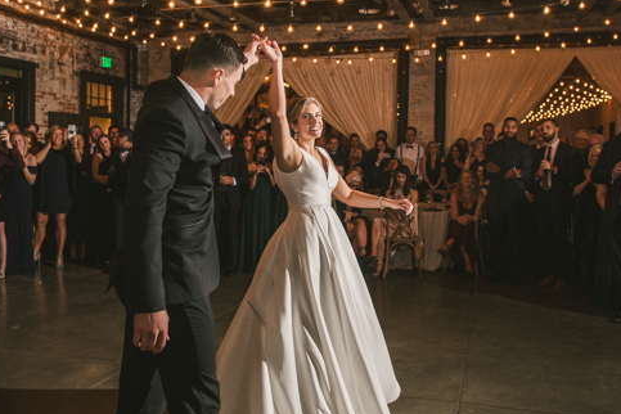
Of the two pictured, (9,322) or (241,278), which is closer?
(9,322)

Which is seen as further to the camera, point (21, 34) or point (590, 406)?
point (21, 34)

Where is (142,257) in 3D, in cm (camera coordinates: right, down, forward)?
(-46, 14, 168)

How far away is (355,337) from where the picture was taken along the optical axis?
264 cm

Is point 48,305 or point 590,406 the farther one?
point 48,305

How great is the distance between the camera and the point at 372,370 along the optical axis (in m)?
2.68

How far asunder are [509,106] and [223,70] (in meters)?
9.18

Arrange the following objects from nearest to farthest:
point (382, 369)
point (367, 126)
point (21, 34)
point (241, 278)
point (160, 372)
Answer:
1. point (160, 372)
2. point (382, 369)
3. point (241, 278)
4. point (21, 34)
5. point (367, 126)

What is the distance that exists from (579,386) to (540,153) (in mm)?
3402

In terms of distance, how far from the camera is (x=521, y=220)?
6351 mm

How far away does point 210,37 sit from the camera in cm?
192

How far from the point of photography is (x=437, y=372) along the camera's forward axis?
3711mm

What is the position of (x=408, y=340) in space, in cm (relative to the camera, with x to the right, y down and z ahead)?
(70, 94, 438)

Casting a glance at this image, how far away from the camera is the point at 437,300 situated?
224 inches

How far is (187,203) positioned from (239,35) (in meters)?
10.5

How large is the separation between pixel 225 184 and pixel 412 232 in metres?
2.14

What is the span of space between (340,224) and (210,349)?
1.14 m

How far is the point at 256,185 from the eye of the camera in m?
7.02

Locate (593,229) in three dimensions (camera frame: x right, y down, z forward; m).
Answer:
(2.75, 0.22, 5.91)

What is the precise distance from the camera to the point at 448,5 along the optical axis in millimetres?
9063

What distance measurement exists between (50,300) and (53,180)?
1.96m

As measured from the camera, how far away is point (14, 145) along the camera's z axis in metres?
6.10

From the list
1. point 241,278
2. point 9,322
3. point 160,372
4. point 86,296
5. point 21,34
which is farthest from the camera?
point 21,34
